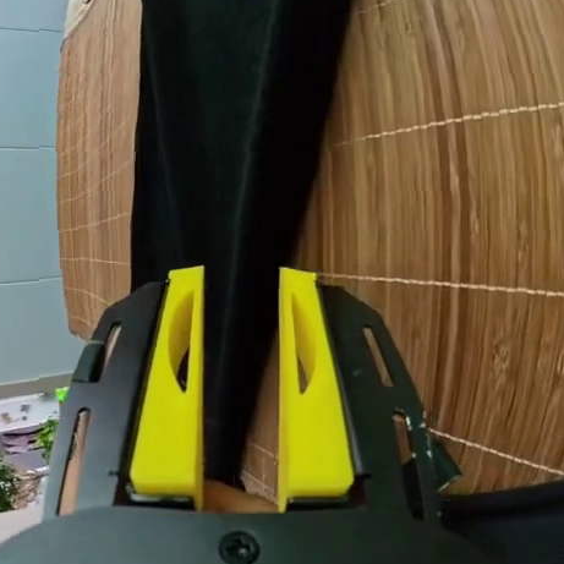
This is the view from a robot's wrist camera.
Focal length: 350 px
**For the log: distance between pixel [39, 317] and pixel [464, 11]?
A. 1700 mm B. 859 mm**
A

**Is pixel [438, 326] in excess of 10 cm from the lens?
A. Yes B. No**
A

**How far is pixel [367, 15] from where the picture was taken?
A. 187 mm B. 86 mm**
A

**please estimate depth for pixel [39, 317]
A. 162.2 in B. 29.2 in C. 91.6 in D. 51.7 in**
D

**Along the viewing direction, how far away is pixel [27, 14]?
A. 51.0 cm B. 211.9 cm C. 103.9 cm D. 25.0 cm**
C

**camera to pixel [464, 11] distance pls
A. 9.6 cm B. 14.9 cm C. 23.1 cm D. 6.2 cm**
B

